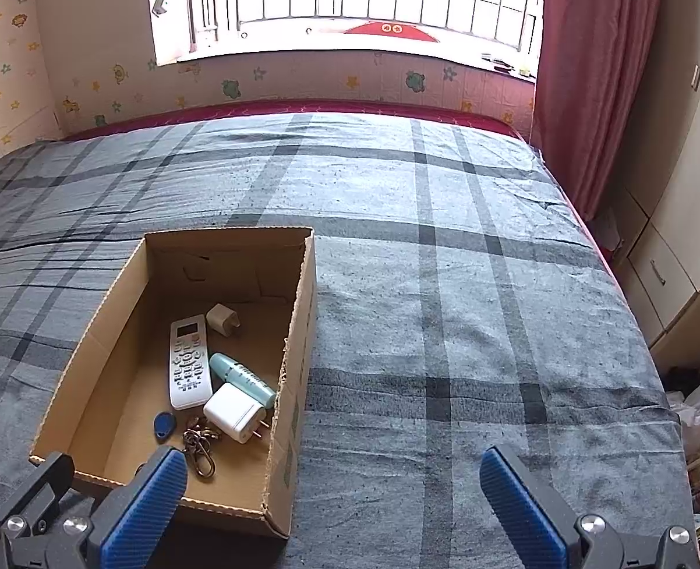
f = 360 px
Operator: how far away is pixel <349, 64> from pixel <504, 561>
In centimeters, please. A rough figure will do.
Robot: 142 cm
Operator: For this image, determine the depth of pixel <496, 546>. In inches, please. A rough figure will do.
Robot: 10 in
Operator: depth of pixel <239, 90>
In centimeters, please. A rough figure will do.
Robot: 124 cm
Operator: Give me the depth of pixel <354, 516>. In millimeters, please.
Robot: 269 mm
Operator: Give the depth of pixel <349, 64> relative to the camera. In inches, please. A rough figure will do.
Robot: 46 in
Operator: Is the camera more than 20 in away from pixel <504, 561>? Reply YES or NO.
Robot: NO
